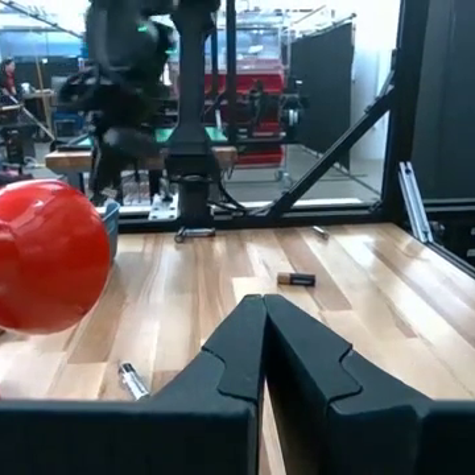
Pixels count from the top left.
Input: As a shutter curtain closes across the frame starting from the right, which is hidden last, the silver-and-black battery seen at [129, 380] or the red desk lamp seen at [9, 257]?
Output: the red desk lamp
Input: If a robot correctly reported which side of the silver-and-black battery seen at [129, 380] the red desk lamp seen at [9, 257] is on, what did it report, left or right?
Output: left
